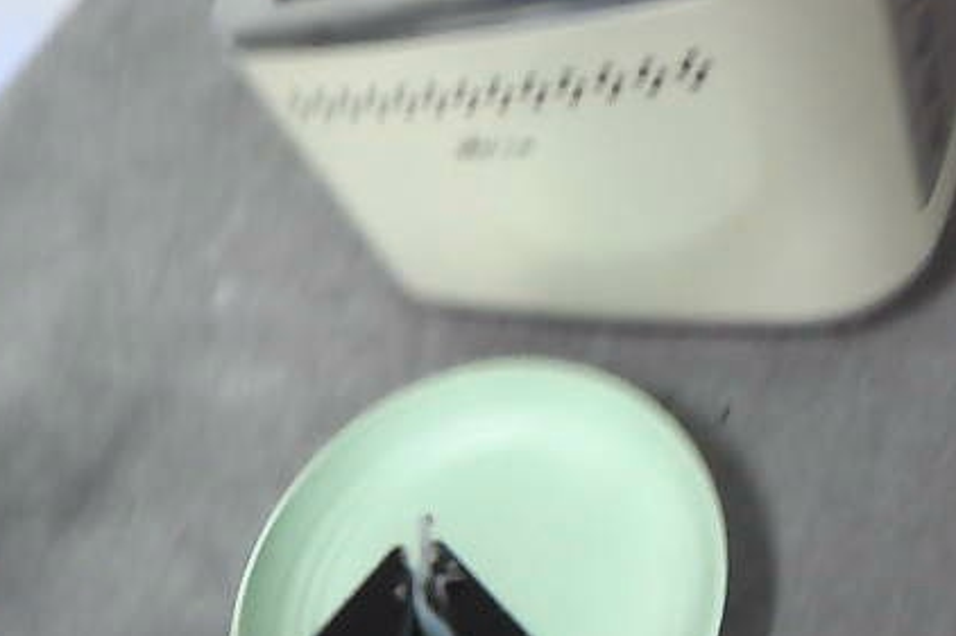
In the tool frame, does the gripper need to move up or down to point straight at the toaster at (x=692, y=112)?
Move the gripper up.
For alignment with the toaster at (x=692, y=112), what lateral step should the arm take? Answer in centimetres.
8.5 cm right, more or less.
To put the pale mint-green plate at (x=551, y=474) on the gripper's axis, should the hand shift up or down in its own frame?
Shift down.
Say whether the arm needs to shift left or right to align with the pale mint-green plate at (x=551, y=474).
Pretty sure it's right.
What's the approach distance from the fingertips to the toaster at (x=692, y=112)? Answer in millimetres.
210 mm along the approach axis.
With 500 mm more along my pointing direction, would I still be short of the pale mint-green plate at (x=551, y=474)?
No
